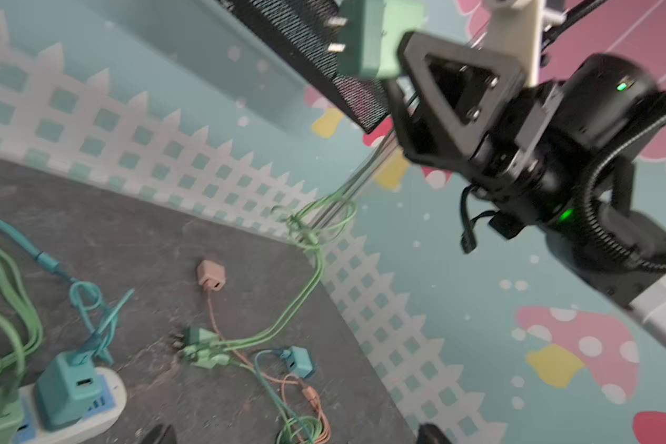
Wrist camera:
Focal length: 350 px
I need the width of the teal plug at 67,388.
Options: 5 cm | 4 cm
5 cm
